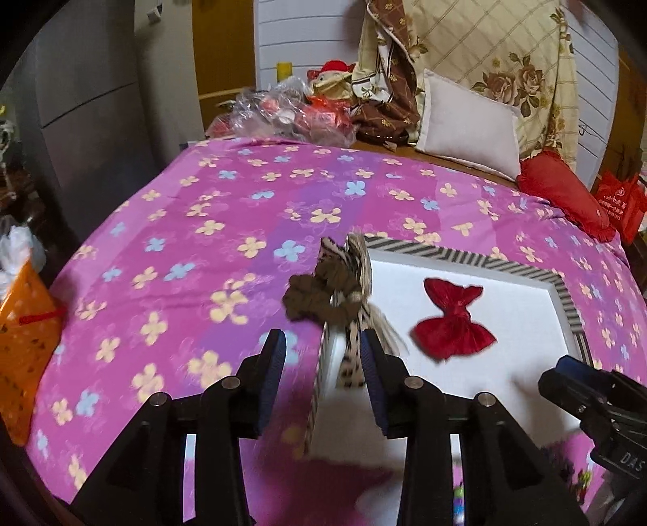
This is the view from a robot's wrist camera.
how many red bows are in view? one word One
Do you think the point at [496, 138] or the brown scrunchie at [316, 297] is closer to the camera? brown scrunchie at [316, 297]
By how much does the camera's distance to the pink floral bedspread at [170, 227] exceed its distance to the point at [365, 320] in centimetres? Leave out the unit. 15.8
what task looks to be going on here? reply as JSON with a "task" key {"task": "placing hair accessories in a shallow box"}
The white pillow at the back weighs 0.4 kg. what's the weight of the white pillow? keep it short 0.4 kg
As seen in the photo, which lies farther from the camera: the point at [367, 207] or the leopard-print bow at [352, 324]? point at [367, 207]
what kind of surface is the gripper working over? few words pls a bed with a floral bedspread
